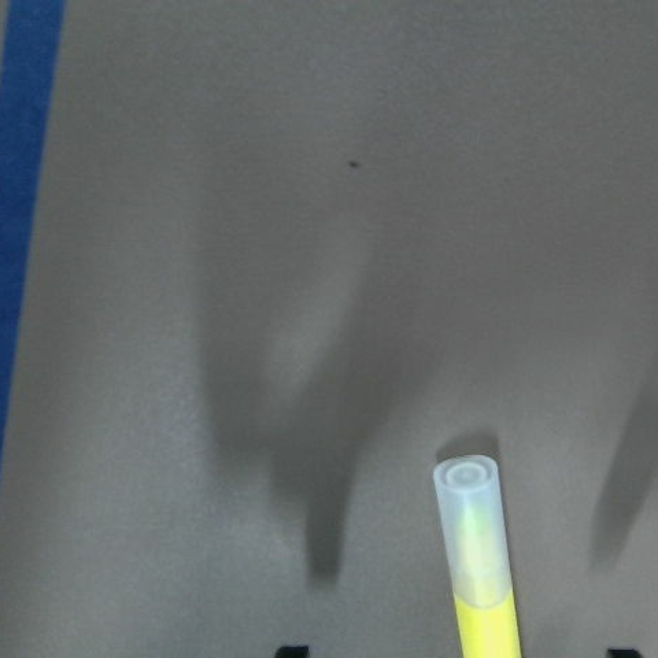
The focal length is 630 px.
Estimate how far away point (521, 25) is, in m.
0.12
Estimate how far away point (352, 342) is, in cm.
14.4
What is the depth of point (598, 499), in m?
0.16
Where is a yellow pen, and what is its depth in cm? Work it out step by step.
Location: (466, 480)
Endpoints: (448, 562), (508, 554)
Size in the image = sqrt((508 - 448)^2 + (562 - 554)^2) = 61 px
True size ≈ 1.5 cm
Distance = focal length * true size / size in the image = 630 * 1.5 / 61 = 15.5 cm
